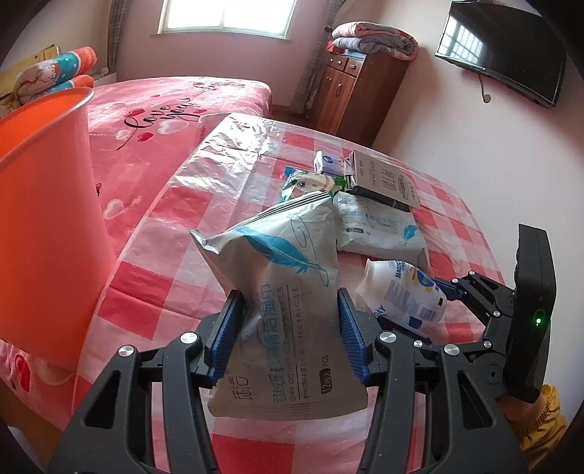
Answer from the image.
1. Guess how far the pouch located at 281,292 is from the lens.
10.0 centimeters.
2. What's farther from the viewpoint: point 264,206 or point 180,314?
Point 264,206.
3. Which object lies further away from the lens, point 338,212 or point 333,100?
Point 333,100.
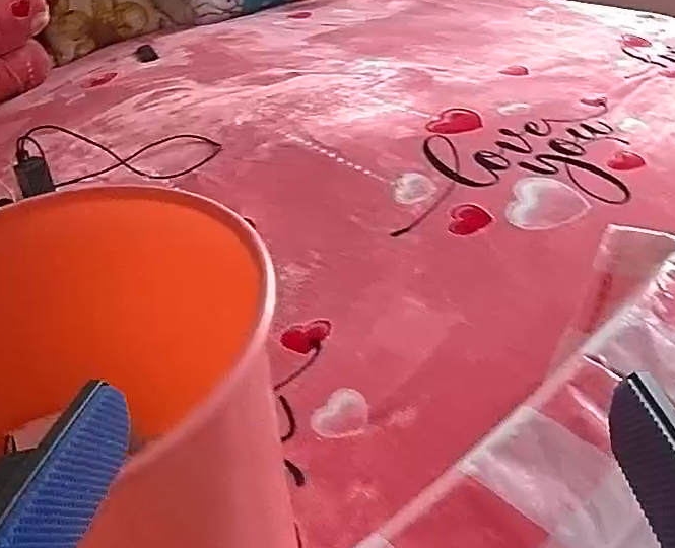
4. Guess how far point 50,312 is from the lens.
32.6 centimeters.
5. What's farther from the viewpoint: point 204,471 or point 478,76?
Point 478,76.
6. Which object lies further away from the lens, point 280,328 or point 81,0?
Point 81,0.
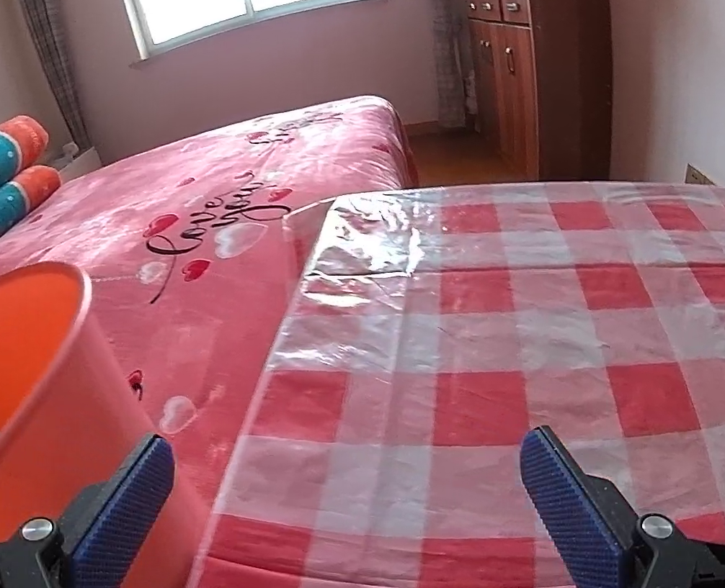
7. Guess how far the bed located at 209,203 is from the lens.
85.3 centimeters.
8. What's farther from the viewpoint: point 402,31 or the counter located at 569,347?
Point 402,31.
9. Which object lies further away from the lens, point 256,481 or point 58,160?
Point 58,160.
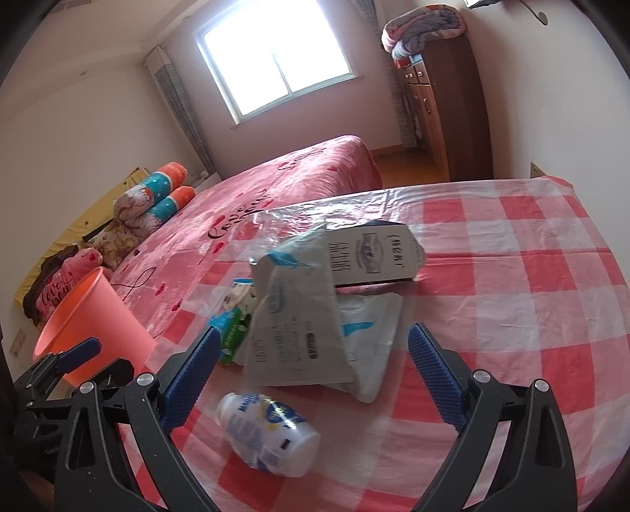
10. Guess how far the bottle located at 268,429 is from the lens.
13.2 centimeters.
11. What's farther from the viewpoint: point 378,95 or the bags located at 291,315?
Point 378,95.
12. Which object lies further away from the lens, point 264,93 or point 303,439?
Point 264,93.
